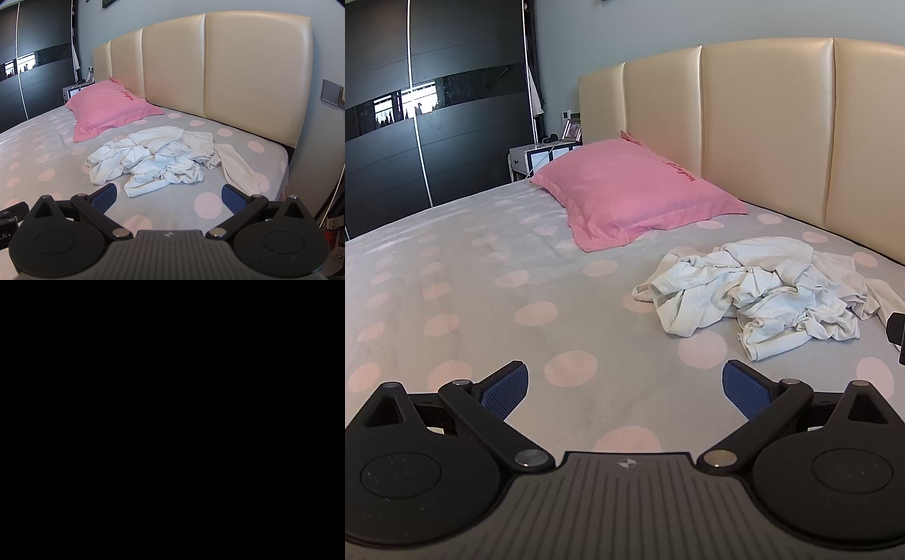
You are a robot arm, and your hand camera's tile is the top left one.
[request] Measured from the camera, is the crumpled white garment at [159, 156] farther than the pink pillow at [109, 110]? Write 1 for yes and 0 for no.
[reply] 0
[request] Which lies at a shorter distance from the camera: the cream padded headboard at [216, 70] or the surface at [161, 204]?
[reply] The surface at [161, 204]
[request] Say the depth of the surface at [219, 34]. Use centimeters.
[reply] 58.9 centimeters
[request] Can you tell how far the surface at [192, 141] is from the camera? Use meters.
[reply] 0.548 meters
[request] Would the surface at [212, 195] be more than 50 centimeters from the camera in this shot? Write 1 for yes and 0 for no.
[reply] 0
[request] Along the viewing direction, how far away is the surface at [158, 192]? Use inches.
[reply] 15.7 inches
